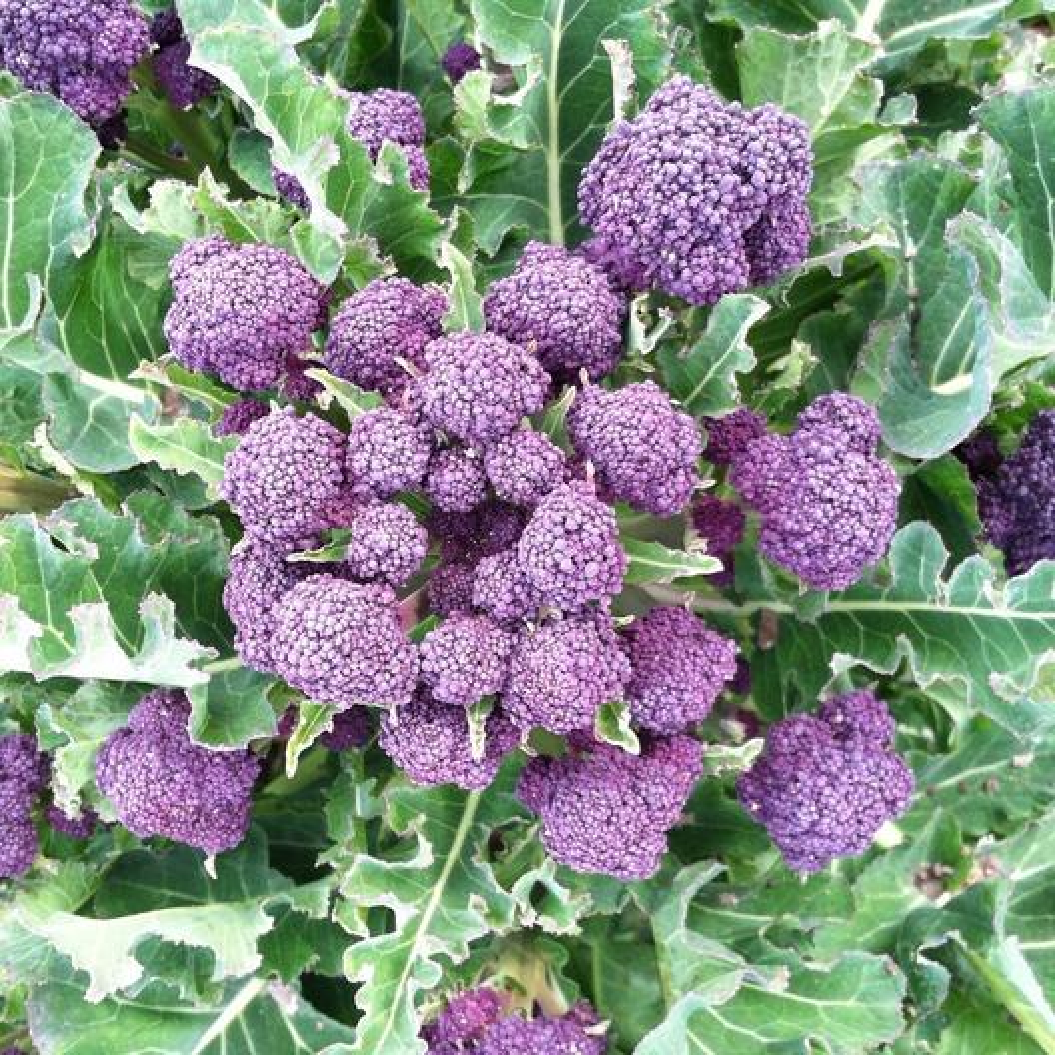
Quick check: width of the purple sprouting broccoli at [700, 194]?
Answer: 5.5 cm
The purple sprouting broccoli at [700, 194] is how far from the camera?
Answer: 41.8 cm
